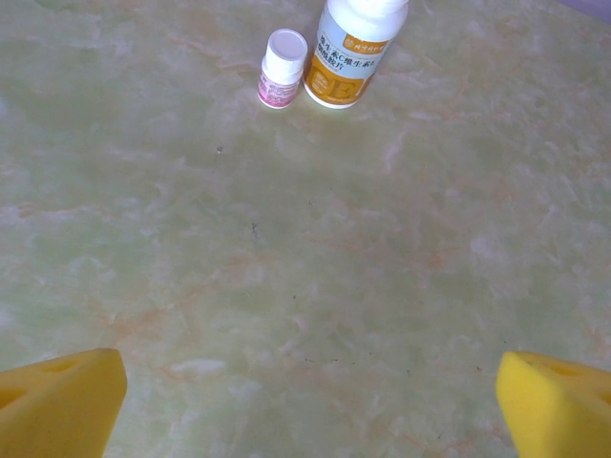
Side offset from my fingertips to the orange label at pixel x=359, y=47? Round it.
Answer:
Right: 3cm
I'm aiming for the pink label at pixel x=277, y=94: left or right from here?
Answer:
Left
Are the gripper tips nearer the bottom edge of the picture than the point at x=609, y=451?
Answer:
No
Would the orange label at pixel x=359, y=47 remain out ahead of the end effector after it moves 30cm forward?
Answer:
No
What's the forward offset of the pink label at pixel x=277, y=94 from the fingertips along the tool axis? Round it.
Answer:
21cm
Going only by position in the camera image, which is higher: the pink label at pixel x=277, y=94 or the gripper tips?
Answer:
The pink label at pixel x=277, y=94
